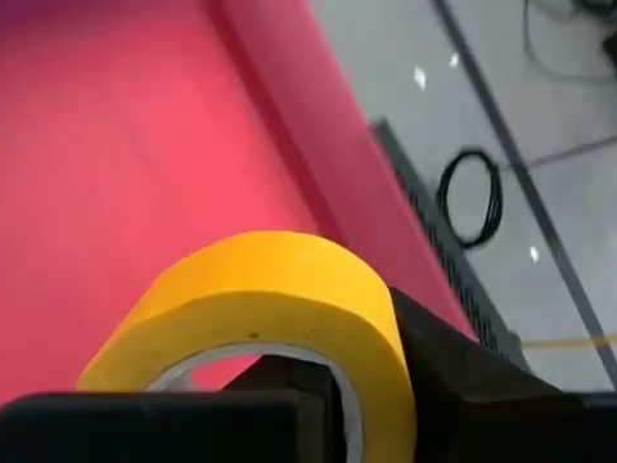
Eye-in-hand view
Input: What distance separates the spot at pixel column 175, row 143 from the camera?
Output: 7 in
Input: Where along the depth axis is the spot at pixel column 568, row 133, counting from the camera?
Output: 62 in
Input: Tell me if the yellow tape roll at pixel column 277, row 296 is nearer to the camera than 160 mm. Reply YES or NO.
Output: YES
